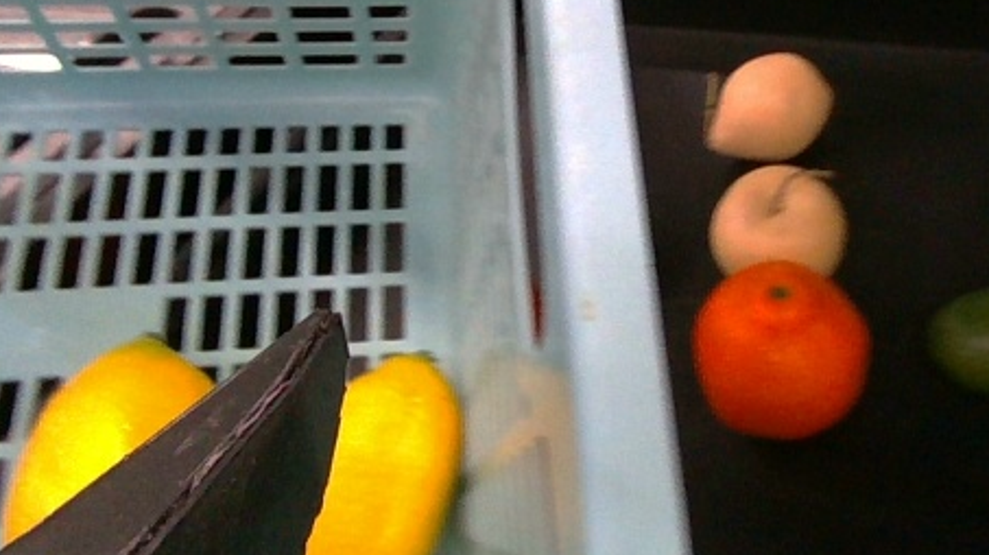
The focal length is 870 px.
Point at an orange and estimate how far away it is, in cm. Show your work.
Position in the image: (780, 337)
Endpoints: (693, 349), (870, 349)
Size in the image = 870 - 693 = 177 px
Actual size ~ 9.8 cm
Distance = focal length * actual size / size in the image = 870 * 9.8 / 177 = 48.2 cm
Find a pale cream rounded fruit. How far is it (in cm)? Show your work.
Position in the image: (780, 215)
Endpoints: (712, 219), (845, 219)
Size in the image = 845 - 712 = 133 px
Actual size ~ 8.9 cm
Distance = focal length * actual size / size in the image = 870 * 8.9 / 133 = 58.2 cm
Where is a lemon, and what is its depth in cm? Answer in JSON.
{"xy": [138, 385], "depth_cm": 29.1}
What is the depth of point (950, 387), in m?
0.505
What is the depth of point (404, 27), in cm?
34.8
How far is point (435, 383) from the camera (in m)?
0.312
